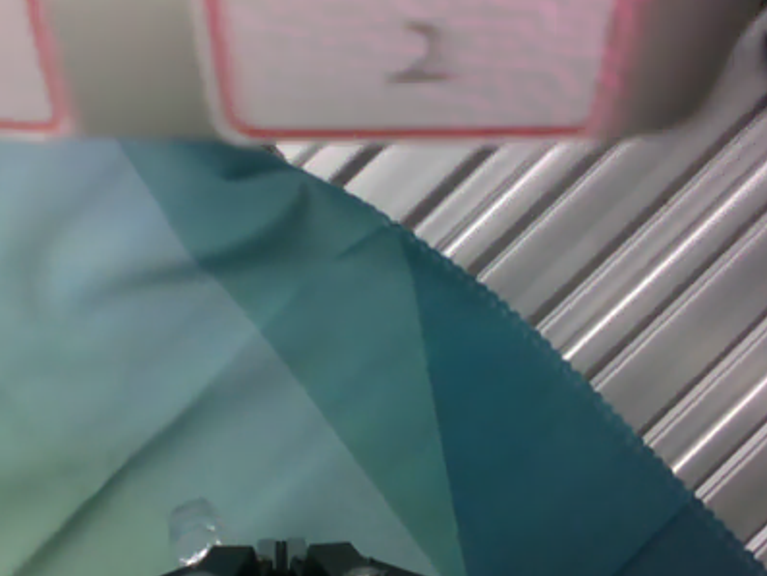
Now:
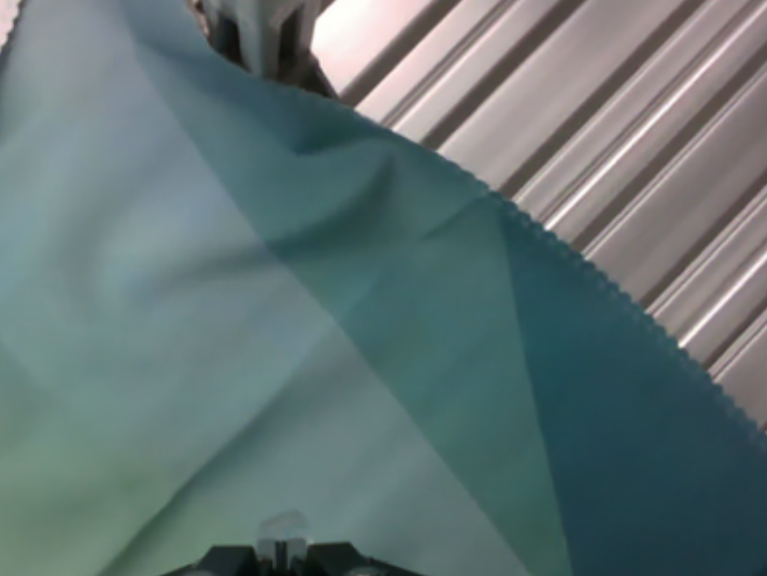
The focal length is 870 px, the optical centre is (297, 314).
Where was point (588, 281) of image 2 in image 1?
[481, 299]
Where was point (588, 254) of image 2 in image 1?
[482, 276]
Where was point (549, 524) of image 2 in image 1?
[443, 513]
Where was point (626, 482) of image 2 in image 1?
[513, 477]
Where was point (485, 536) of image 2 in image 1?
[385, 522]
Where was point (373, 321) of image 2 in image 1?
[290, 330]
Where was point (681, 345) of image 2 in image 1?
[566, 356]
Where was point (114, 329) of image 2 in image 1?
[58, 332]
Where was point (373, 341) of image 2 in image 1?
[290, 347]
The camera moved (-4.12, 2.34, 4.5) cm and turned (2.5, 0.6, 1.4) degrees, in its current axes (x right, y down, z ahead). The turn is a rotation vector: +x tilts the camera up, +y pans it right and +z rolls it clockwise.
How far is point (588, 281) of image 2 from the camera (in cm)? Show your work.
Match in image 1: (481, 299)
Lens distortion: small
With the camera's turn undone = (481, 299) rotated by (-2.5, -0.6, -1.4) degrees = (472, 333)
Shift in x = 472 - 588 = -116 px
Pixels from centre = 472 - 297 = 175 px
Depth = (focal length * move right - pixels from centre * move ahead) / shift = (870 * (-4.12) - 175 * 4.5) / (-116) = (-3584.4 - 787.5) / (-116) = -4371.9 / (-116) = 37.7 cm
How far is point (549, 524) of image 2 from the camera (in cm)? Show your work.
Match in image 1: (443, 513)
Lens distortion: small
With the camera's turn undone = (443, 513) rotated by (-2.5, -0.6, -1.4) degrees = (441, 549)
Shift in x = 441 - 549 = -108 px
Pixels from centre = 441 - 297 = 144 px
Depth = (focal length * move right - pixels from centre * move ahead) / shift = (870 * (-4.12) - 144 * 4.5) / (-108) = (-3584.4 - 648) / (-108) = -4232.4 / (-108) = 39.2 cm
